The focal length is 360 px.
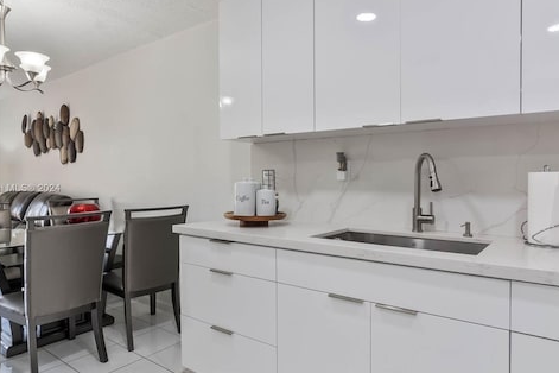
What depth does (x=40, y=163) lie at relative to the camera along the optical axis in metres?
5.09

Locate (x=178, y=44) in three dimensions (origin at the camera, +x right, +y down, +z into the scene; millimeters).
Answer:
(-879, -1242, 3211)

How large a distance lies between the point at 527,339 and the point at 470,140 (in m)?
0.98

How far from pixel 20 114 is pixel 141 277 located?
14.6 ft

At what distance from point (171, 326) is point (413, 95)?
2.49m

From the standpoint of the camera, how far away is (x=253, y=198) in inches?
80.2

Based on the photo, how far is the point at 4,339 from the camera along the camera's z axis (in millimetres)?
2511

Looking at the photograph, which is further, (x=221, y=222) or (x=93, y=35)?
(x=93, y=35)

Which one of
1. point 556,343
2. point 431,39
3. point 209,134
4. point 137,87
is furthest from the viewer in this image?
point 137,87

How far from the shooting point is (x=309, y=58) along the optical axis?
1904mm

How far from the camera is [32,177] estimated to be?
5273mm

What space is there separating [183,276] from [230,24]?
60.1 inches

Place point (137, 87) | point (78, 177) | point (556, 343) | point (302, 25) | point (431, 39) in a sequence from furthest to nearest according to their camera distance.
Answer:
point (78, 177)
point (137, 87)
point (302, 25)
point (431, 39)
point (556, 343)

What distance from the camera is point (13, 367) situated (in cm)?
230

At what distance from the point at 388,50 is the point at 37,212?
14.0 ft

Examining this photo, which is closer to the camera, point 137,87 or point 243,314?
point 243,314

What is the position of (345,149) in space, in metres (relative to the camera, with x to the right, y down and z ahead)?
(0.40, -0.22, 2.15)

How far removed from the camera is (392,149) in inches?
77.8

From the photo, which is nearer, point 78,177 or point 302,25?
point 302,25

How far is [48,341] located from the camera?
102 inches

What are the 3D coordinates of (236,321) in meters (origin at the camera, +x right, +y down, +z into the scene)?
(-0.21, 0.67, 1.82)

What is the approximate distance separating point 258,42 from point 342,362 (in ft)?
5.62

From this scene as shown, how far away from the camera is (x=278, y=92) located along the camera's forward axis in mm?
2034
